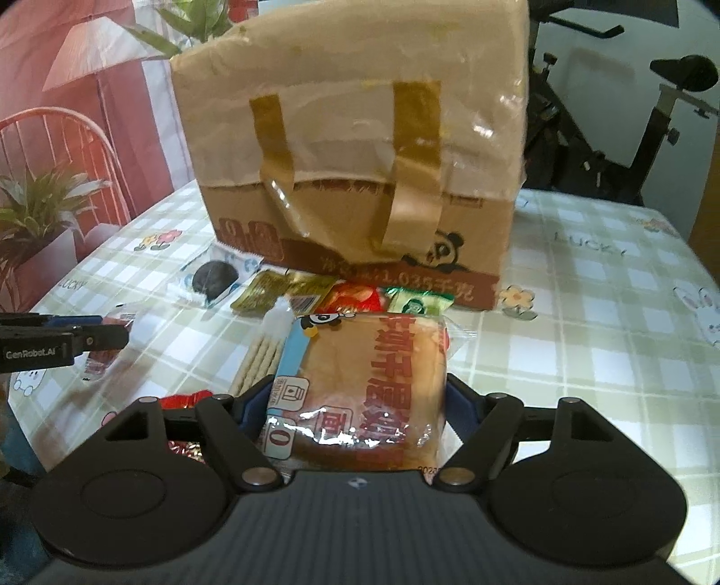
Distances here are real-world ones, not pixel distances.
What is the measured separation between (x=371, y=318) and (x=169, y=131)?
692 mm

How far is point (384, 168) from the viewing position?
201mm

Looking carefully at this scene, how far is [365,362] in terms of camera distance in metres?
0.122

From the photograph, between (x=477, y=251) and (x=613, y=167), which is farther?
(x=613, y=167)

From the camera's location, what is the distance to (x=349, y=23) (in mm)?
144

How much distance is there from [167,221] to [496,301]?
0.492 m

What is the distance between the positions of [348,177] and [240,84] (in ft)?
0.363

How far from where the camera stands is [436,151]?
18.0cm

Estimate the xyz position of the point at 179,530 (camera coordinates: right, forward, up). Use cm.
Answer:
(-2.8, 3.7, -3.7)

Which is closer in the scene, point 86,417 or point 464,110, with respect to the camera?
point 464,110

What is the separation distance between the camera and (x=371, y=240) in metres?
0.245

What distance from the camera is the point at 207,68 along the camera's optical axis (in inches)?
7.75

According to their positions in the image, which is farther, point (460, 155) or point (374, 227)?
point (374, 227)

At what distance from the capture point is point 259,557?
35mm

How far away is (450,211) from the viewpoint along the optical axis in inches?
8.01

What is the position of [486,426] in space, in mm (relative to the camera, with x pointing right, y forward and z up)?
(31, 74, -32)

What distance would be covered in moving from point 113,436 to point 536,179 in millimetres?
1411

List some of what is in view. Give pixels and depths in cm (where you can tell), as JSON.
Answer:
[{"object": "potted plant", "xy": [41, 212]}, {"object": "taped cardboard box", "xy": [360, 158], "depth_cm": 20.3}, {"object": "exercise bike", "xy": [651, 148]}]
